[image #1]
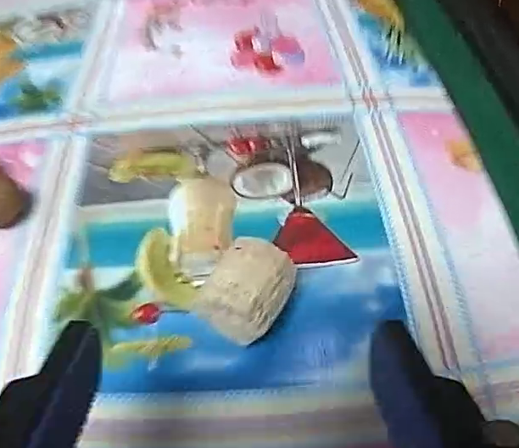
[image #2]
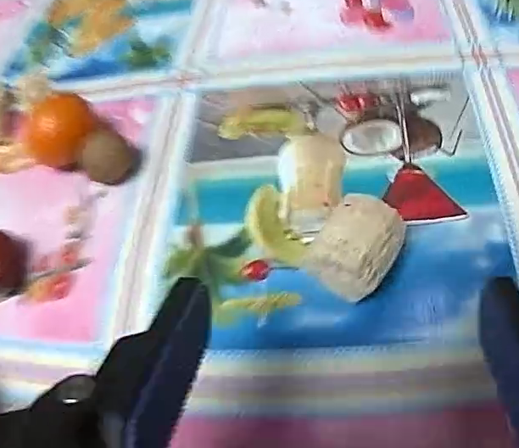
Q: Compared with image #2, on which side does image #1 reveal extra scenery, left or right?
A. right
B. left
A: A.
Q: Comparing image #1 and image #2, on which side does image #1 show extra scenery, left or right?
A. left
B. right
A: B.
